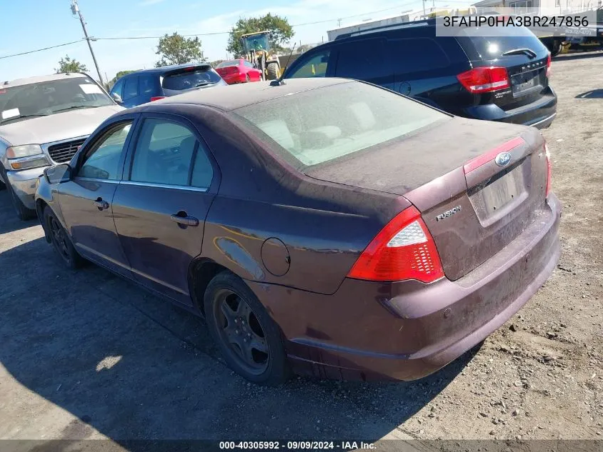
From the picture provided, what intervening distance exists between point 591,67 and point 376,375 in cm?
1518

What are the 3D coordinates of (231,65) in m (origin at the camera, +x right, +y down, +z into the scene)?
(-3.21, -7.33, 22.79)

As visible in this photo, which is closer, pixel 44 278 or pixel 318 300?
pixel 318 300

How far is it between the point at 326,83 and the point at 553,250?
1879mm

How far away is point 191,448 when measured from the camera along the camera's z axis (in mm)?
2638

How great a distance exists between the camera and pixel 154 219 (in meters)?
3.31

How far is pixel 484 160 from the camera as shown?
2.50 metres

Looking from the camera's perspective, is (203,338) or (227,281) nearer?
(227,281)

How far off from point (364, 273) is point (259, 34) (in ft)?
109

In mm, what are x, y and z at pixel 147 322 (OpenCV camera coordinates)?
(-1246, 780, 4046)

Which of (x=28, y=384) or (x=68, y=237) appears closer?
(x=28, y=384)

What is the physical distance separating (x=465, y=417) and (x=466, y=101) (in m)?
3.90

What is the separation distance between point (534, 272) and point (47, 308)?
407cm

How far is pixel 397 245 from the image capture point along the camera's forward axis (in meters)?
2.15

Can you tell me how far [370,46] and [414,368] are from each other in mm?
5234

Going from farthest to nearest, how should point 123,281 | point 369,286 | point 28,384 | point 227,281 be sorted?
point 123,281
point 28,384
point 227,281
point 369,286

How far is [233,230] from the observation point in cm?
268

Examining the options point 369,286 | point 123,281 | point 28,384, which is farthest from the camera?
point 123,281

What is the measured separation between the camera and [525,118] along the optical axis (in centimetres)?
558

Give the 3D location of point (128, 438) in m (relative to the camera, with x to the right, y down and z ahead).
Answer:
(-0.96, 1.18, 2.77)

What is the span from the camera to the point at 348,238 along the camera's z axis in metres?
2.21

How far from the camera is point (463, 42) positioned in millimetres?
5568

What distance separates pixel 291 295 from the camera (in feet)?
8.04
